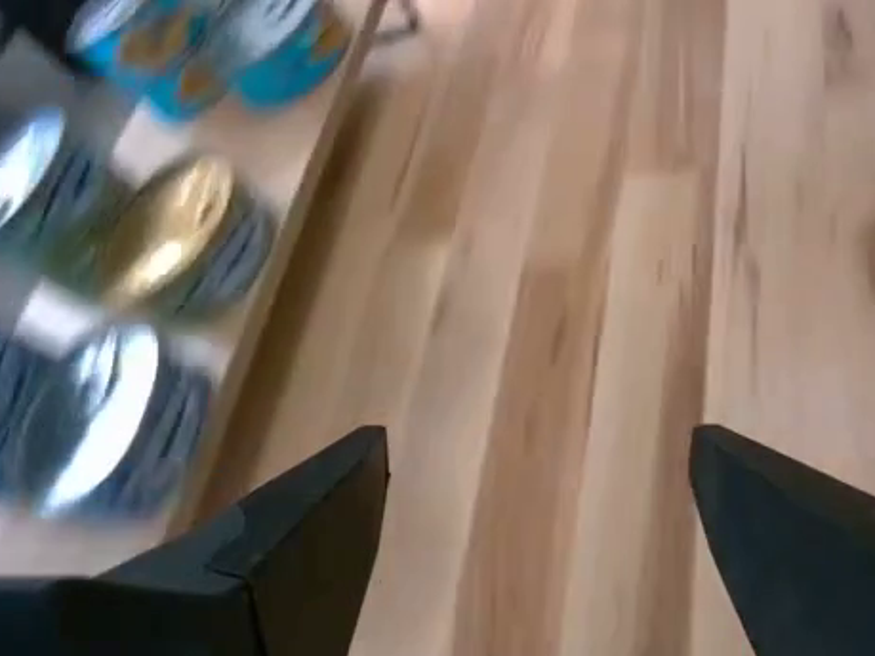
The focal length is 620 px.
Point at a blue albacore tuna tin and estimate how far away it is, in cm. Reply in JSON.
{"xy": [288, 35], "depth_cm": 33.8}
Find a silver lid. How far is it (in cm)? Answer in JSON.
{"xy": [14, 170], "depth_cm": 32.2}
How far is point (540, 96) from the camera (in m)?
0.35
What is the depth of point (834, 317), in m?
0.23
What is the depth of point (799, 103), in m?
0.28
